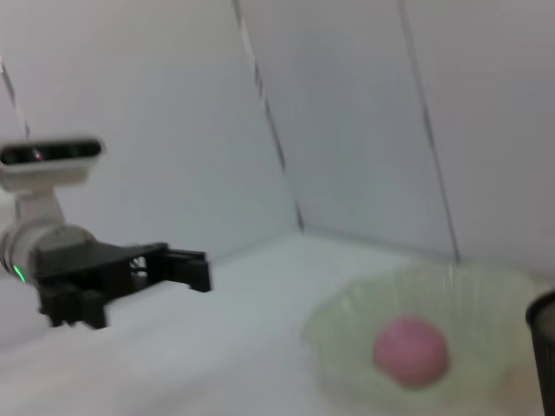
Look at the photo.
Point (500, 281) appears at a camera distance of 50 cm.
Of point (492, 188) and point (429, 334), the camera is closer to point (429, 334).
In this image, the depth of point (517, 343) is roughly 45 cm.
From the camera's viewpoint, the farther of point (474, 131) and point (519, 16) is point (474, 131).
